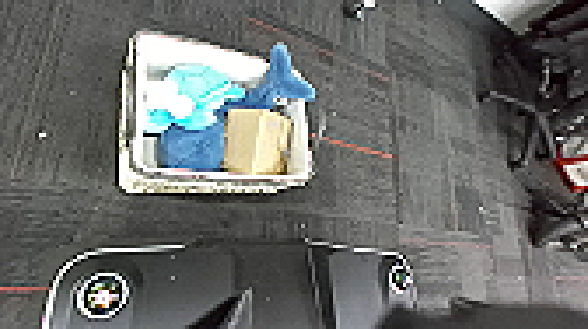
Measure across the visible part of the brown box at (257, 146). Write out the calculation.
True size ≈ 13.1 cm
Endpoints: (257, 110), (257, 173)
Apparent size = 173 - 110 = 63 px
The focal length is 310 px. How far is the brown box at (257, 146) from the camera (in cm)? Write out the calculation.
Distance from the camera = focal length × true size / apparent size = 310 × 13.1 / 63 = 64.5 cm
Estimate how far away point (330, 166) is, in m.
1.02
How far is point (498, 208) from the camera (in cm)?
153.2
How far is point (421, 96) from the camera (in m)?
1.38
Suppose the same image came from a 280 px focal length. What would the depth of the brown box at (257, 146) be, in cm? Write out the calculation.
Distance from the camera = focal length × true size / apparent size = 280 × 13.1 / 63 = 58.2 cm
